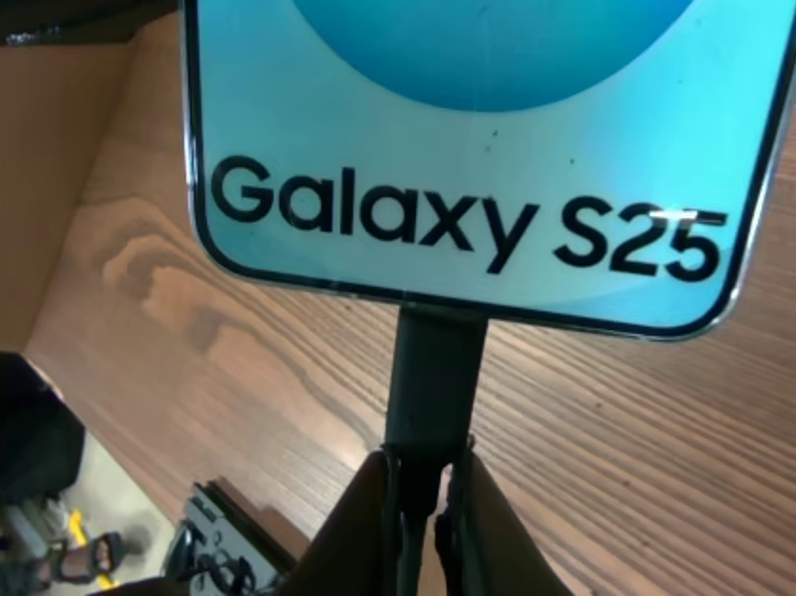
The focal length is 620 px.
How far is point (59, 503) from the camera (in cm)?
198.0
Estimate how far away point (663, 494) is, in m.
0.32
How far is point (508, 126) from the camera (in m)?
0.07
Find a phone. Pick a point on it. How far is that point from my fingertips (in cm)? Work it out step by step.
Where the fingertips would meet: at (423, 479), depth ≈ 9.5 cm
Phone: at (492, 84), depth ≈ 7.0 cm
Ahead = object depth - fingertip depth = 7.0 - 9.5 = -2.5 cm
Right of the fingertips ≈ 0.8 cm
Down from the fingertips ≈ -5.4 cm
Straight-line distance = √(ahead² + right² + down²) = √((-2.5)² + 0.8² + (-5.4)²) = 6.0 cm
